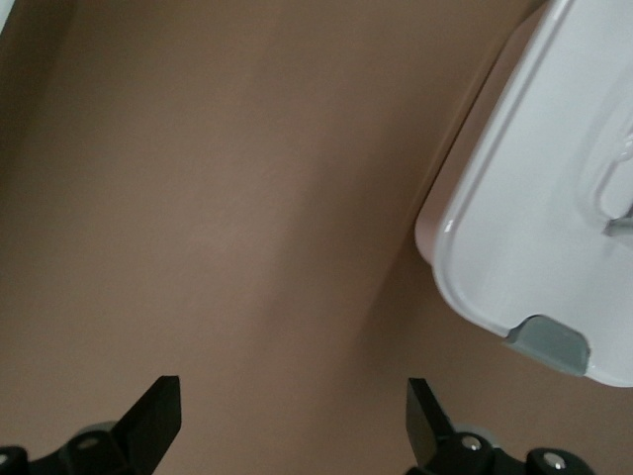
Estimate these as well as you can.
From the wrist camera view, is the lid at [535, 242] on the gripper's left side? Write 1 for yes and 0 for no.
0
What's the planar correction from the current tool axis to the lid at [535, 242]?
7 inches right, 2 inches up
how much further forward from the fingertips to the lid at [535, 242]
around 5 inches
